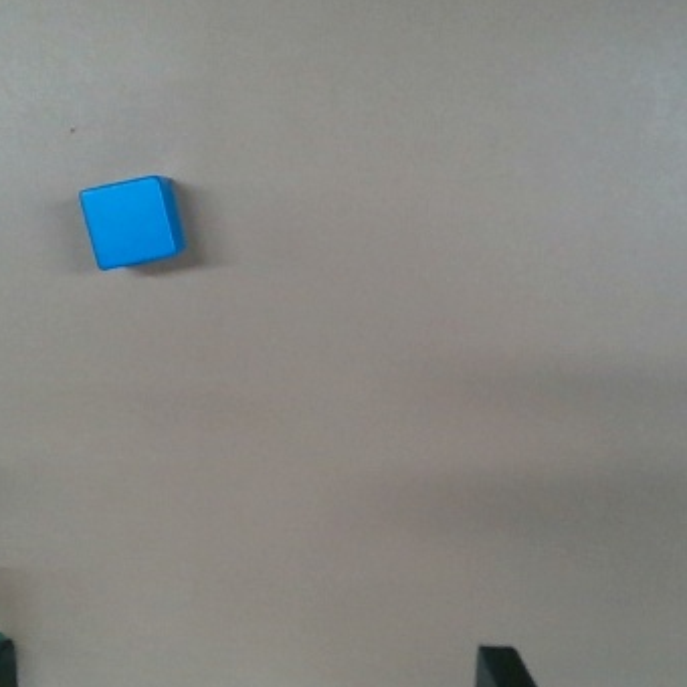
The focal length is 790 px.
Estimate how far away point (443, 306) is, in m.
0.540
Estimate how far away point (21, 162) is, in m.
0.511
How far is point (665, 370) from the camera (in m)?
0.554
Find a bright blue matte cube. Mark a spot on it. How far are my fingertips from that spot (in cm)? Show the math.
Where the fingertips would meet: at (254, 665), depth: about 16.4 cm
Bright blue matte cube: at (132, 217), depth: about 47.4 cm
Forward = object depth - fingertip depth = 47.4 - 16.4 = 31.0 cm
Right of the fingertips: about -9.5 cm
Down from the fingertips: about -15.9 cm
Total distance = sqrt(forward^2 + right^2 + down^2) = sqrt(31.0^2 + (-9.5)^2 + (-15.9)^2) = 36.1 cm
